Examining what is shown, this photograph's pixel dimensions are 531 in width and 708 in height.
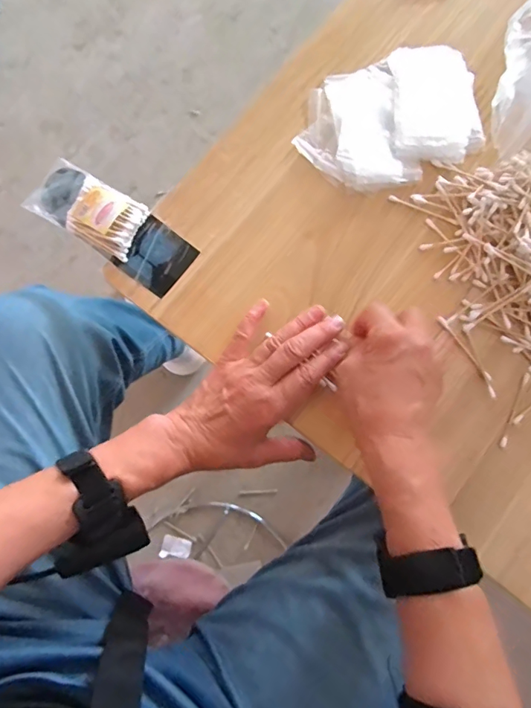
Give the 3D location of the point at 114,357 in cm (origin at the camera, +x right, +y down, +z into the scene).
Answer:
(-16.8, 0.4, 51.9)

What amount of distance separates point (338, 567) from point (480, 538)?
0.408 feet

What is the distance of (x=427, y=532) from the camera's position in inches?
11.37

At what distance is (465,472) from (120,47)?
120.0 cm

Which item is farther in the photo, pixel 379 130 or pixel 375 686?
pixel 379 130

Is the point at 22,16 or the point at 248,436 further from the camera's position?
the point at 22,16

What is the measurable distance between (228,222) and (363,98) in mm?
188

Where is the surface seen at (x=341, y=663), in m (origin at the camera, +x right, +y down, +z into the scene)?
(0.060, 0.244, 0.366)

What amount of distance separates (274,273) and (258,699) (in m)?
0.354

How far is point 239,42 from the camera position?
3.595 ft

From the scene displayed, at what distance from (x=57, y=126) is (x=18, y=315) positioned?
0.820 m

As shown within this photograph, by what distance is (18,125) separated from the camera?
1.041 m

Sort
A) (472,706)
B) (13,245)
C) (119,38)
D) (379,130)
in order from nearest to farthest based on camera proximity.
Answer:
(472,706) < (379,130) < (13,245) < (119,38)

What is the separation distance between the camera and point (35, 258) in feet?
3.291

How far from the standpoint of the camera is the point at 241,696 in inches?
14.14

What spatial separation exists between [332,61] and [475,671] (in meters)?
0.538

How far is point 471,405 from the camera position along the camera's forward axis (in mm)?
421

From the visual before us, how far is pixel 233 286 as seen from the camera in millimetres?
446

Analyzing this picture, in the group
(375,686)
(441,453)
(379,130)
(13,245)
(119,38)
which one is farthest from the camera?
(119,38)

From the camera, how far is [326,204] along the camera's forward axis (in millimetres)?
460

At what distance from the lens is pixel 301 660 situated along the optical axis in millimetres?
370

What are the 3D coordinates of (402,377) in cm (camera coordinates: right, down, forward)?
(10.0, 1.7, 34.0)

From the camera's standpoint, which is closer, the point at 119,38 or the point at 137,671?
the point at 137,671
